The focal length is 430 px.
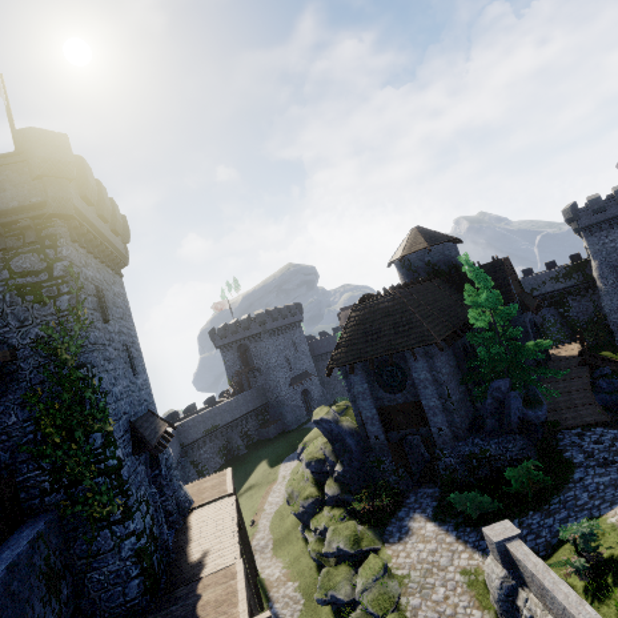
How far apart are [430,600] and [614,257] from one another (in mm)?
47008

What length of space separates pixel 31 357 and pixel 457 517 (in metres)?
19.1

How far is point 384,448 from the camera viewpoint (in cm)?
2530

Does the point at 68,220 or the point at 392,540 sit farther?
the point at 392,540

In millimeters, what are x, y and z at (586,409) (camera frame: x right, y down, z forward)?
(14699, 5222, 23426)

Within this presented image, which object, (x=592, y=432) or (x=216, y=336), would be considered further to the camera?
(x=216, y=336)

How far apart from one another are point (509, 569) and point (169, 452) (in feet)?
55.0

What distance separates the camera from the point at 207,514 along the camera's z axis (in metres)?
21.9

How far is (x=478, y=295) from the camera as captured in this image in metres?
24.8

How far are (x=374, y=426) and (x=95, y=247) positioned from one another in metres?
17.8

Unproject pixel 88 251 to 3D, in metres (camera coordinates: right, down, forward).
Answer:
(-9.59, -2.56, 18.22)

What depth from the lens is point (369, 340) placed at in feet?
82.6

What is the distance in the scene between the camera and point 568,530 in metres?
14.1

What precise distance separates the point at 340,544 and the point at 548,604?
35.0 feet

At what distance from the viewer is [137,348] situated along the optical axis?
23.8 m

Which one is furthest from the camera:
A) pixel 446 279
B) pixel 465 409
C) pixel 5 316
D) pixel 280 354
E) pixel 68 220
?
pixel 280 354

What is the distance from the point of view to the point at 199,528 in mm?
20589

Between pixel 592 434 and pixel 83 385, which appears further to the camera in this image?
pixel 592 434

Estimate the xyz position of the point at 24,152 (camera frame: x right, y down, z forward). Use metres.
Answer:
(-10.45, -5.76, 15.01)

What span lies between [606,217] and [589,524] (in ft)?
152

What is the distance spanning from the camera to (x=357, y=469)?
25543mm

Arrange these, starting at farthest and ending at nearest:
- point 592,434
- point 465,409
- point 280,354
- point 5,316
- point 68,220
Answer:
1. point 280,354
2. point 465,409
3. point 592,434
4. point 68,220
5. point 5,316

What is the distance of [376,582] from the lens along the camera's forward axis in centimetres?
1886
